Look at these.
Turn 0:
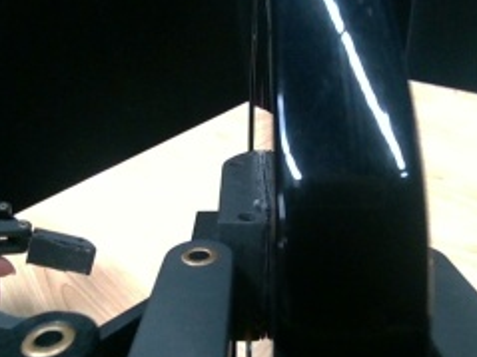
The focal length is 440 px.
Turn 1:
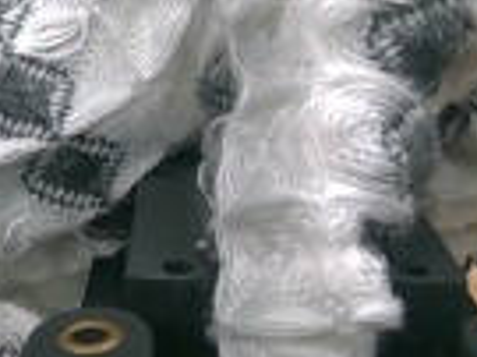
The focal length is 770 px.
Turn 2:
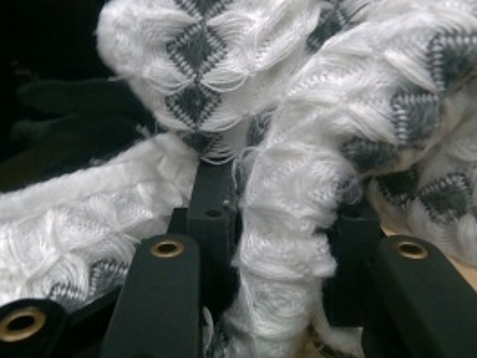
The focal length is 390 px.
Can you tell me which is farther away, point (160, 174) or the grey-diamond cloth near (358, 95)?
point (160, 174)
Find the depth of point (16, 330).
0.059 m
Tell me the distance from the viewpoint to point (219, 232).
0.078 m
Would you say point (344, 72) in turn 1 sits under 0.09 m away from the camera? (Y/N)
Y
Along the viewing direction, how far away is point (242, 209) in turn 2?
0.079 m
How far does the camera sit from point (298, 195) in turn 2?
0.073 m
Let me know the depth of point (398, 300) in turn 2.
0.064 m
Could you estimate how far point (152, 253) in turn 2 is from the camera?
0.071 m
